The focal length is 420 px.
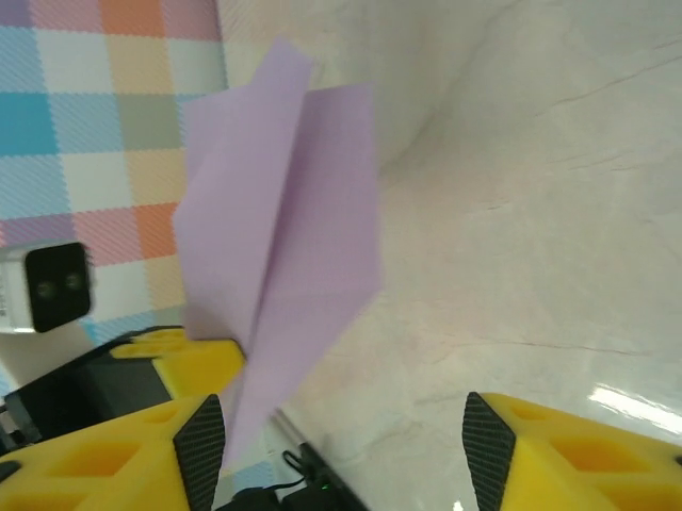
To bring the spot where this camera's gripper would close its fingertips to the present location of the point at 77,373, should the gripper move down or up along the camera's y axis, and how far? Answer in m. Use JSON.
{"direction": "down", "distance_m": 0.020}

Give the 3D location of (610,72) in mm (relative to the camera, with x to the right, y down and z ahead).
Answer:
(117, -78, 176)

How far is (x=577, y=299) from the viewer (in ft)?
0.680

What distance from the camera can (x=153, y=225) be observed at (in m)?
0.670

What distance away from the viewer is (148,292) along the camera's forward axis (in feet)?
2.223

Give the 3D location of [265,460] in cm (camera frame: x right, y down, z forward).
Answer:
(-13.5, 39.3, 80.3)

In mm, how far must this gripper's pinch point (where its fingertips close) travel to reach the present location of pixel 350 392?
376

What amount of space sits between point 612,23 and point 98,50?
26.29 inches

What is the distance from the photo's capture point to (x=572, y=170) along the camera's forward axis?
0.649 ft

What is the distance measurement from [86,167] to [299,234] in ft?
1.857

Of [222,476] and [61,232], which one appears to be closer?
[61,232]

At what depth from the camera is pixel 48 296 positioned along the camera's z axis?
0.204 meters

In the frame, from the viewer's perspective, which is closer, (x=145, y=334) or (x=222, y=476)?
(x=145, y=334)

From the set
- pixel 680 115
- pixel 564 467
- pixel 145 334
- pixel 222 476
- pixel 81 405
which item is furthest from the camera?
pixel 222 476

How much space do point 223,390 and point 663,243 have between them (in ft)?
0.676

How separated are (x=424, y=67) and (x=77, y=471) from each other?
27.8 centimetres

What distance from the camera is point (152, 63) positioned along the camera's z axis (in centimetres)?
64.2

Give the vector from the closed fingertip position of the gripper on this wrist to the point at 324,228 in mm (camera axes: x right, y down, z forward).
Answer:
(-7, -48, 99)

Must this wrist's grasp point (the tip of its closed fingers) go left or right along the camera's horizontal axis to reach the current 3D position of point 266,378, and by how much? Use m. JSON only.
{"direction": "left", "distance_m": 0.036}

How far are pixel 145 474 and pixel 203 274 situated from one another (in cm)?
15.1

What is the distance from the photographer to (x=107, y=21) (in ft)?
1.997

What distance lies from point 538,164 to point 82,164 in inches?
24.84

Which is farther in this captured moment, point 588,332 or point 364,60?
point 364,60

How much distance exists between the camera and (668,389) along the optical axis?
177mm

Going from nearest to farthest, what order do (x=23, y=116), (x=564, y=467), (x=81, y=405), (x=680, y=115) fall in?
1. (x=564, y=467)
2. (x=680, y=115)
3. (x=81, y=405)
4. (x=23, y=116)

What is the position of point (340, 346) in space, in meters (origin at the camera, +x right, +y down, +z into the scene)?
(0.005, 0.097, 0.455)

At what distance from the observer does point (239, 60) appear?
0.587m
